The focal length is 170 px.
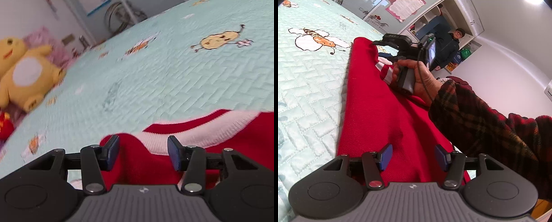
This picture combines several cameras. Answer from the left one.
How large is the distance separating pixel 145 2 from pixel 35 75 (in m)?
1.525

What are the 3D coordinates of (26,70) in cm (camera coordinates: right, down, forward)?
(-72.7, -24.7, 90.0)

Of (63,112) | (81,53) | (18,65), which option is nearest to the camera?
(63,112)

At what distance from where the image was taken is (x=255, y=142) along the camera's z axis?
11.7cm

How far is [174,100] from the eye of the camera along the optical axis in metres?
0.237

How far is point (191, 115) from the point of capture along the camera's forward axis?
0.648 feet

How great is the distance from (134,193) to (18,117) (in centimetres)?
123.8

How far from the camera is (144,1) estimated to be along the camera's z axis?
169.6cm

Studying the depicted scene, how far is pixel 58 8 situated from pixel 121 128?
2230 mm

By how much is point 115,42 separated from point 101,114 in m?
0.755

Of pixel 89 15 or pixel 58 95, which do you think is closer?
pixel 58 95

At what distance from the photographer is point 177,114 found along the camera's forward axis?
0.213m

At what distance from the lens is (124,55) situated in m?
0.591

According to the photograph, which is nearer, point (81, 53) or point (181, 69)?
point (181, 69)

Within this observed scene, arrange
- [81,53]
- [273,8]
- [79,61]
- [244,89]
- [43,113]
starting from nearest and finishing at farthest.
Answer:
1. [244,89]
2. [273,8]
3. [43,113]
4. [79,61]
5. [81,53]

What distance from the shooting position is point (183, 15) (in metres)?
0.604

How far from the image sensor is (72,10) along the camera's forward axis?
74.90 inches

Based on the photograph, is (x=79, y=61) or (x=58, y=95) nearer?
(x=58, y=95)

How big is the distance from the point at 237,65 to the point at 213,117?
0.370 feet

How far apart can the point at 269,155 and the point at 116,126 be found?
0.727 feet

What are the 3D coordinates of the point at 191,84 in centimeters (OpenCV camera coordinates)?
(8.2, -4.0, 24.3)

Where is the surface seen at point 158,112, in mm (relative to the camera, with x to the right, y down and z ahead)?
(31, 2, 239)

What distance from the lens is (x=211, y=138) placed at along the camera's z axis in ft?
0.488
